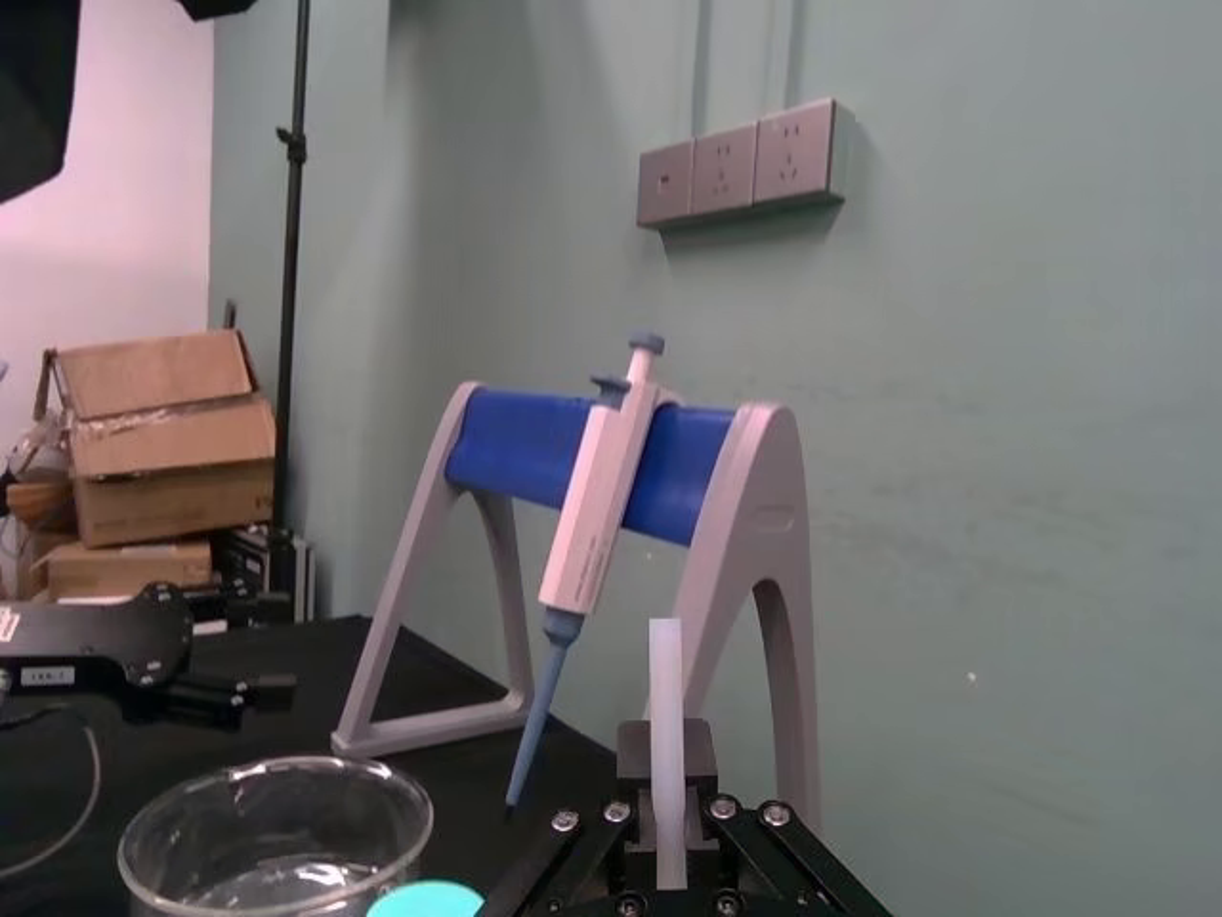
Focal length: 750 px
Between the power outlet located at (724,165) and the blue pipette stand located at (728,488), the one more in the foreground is the blue pipette stand.
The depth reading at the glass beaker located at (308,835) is 28.1 cm.
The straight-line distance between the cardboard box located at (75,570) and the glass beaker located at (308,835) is 162.7 cm.
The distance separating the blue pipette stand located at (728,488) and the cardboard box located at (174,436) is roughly 167.4 cm.
